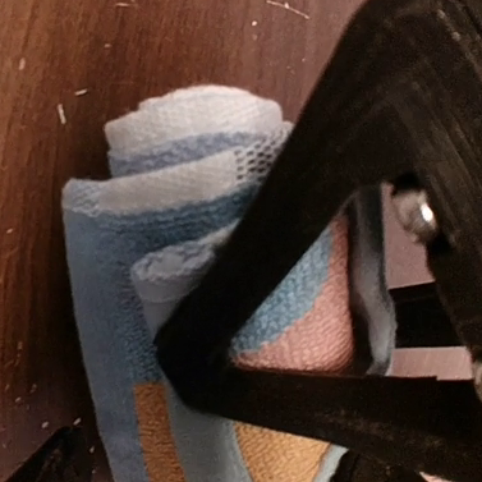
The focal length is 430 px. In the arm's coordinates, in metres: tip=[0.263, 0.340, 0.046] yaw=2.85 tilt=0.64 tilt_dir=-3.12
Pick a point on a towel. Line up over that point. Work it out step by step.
Towel: pixel (192, 154)
Where the gripper would land: (212, 450)
Error right in the picture ≈ -0.003 m
Error up in the picture ≈ 0.068 m
Picture right, in the arm's axes = (cos(yaw), sin(yaw)) = (cos(2.85), sin(2.85)) = (-0.958, 0.287)
Picture up, in the arm's axes = (-sin(yaw), cos(yaw)) = (-0.287, -0.958)
Move = error right × picture right + error up × picture up = -0.003 × (-0.958, 0.287) + 0.068 × (-0.287, -0.958) = (-0.017, -0.066) m
Target = tip + move = (0.263, 0.340) + (-0.017, -0.066) = (0.246, 0.274) m
Length of the move = √((-0.017)² + (-0.066)²) = 0.068 m
Lined up before moving (within 0.02 m)? 0.068 ≥ 0.02, so no
